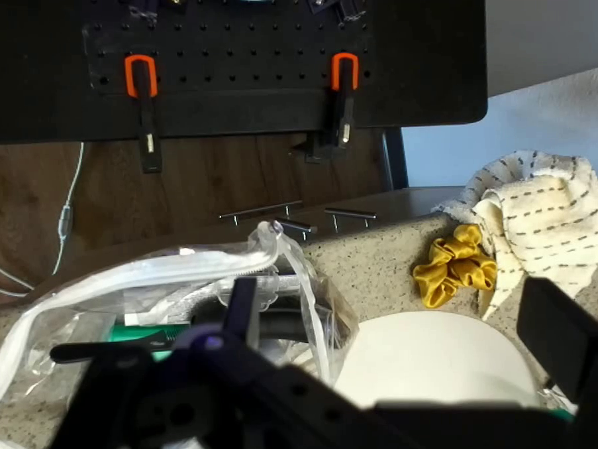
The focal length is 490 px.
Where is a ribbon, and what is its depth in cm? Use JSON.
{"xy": [453, 264], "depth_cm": 54.0}
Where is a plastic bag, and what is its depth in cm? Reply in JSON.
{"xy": [160, 267], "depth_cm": 30.4}
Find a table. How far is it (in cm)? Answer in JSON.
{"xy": [375, 271], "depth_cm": 53.8}
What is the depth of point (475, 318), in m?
0.581
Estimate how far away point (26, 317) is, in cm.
34.7
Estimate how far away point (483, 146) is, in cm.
101.0
